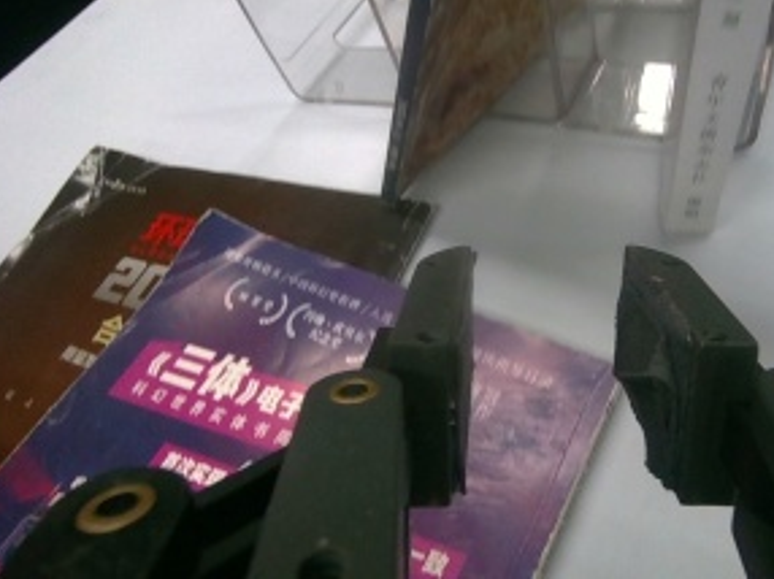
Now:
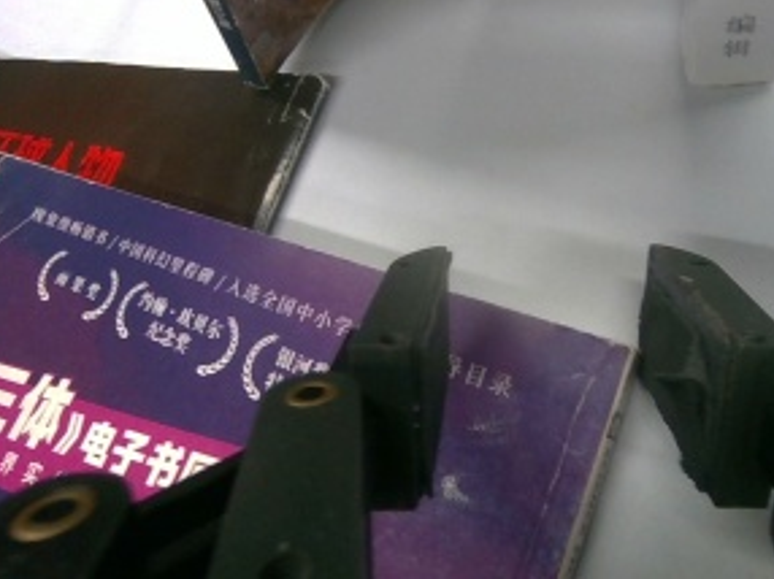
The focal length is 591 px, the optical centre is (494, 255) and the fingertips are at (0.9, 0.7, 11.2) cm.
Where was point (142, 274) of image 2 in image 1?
[306, 298]
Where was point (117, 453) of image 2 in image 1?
[284, 405]
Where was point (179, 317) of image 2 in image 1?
[334, 327]
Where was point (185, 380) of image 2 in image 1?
[337, 365]
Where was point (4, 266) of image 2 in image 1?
[200, 284]
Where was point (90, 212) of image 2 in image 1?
[268, 256]
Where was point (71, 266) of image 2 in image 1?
[251, 289]
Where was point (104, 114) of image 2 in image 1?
[258, 211]
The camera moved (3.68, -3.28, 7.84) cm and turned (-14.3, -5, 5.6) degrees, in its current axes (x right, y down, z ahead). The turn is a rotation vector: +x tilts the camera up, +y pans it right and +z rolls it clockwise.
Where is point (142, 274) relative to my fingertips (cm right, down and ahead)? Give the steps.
Match in image 1: (306, 298)
Lens distortion: small
With the camera's turn undone = (306, 298) rotated by (14.3, 5, -5.6) degrees = (358, 166)
Disparity in x = 358 − 142 = 216 px
Pixels from centre = 358 − 494 = -136 px
Depth = (focal length × move right − pixels from centre × move ahead) ÷ disparity = (591 × 3.68 − (-136) × 7.84) ÷ 216 = (2174.88 − (-1066.24)) ÷ 216 = 3241.12 ÷ 216 = 15.0 cm
Right of the camera = (x − centre x) × depth ÷ focal length = (142 − 494) × 15.0 ÷ 591 = -8.9 cm
Down from the camera = (y − centre y) × depth ÷ focal length = (274 − 255) × 15.0 ÷ 591 = 0.5 cm
From the fingertips = (right, down, depth) − fingertips = (-8.9, 0.5, 15.0) − (0.9, 0.7, 11.2) = (-9.8, -0.2, 3.8) cm
Would the fingertips close on that exact spot? no
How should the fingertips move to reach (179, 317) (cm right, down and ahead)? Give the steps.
Match in image 1: (334, 327)
Lens distortion: small
With the camera's turn undone = (334, 327) rotated by (14.3, 5, -5.6) degrees = (389, 191)
Disparity in x = 389 − 179 = 210 px
Pixels from centre = 389 − 494 = -105 px
Depth = (focal length × move right − pixels from centre × move ahead) ÷ disparity = (591 × 3.68 − (-105) × 7.84) ÷ 210 = (2174.88 − (-823.2)) ÷ 210 = 2998.08 ÷ 210 = 14.3 cm
Right of the camera = (x − centre x) × depth ÷ focal length = (179 − 494) × 14.3 ÷ 591 = -7.6 cm
Down from the camera = (y − centre y) × depth ÷ focal length = (317 − 255) × 14.3 ÷ 591 = 1.5 cm
From the fingertips = (right, down, depth) − fingertips = (-7.6, 1.5, 14.3) − (0.9, 0.7, 11.2) = (-8.5, 0.8, 3.1) cm
Would the fingertips close on that exact spot? no
